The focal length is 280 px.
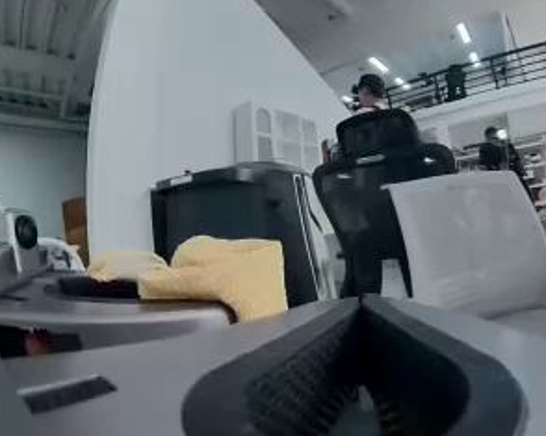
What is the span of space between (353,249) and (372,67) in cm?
638.8

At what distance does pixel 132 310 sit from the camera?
113 mm

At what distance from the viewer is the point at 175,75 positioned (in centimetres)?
214.3

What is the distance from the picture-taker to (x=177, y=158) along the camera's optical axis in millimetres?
2188

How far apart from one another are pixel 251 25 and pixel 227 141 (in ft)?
4.722

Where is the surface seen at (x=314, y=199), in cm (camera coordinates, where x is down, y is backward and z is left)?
(-8.9, -138.8, -20.2)

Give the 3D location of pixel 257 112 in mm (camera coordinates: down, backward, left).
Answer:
(-953, -2504, 174)

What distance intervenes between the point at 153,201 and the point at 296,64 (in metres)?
2.810

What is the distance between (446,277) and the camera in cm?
62.8

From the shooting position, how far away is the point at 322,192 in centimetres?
101.2

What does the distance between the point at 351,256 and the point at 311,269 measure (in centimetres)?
25.0

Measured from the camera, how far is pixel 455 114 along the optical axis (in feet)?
14.475

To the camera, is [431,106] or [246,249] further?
[431,106]

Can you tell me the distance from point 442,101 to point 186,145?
5.071 m

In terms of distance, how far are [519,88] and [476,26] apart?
1.953 meters

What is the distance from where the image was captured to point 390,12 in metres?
4.731

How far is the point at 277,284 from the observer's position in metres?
0.144

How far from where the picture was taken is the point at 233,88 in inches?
101.00

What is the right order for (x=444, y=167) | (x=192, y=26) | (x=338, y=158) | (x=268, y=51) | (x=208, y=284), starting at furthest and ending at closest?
(x=268, y=51) → (x=192, y=26) → (x=338, y=158) → (x=444, y=167) → (x=208, y=284)

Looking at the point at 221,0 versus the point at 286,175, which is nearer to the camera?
the point at 286,175

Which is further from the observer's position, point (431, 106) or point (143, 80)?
point (431, 106)

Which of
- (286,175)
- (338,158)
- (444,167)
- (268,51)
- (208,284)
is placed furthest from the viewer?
(268,51)

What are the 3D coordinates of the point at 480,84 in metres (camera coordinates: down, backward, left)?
(-2.607, -4.134, -4.043)
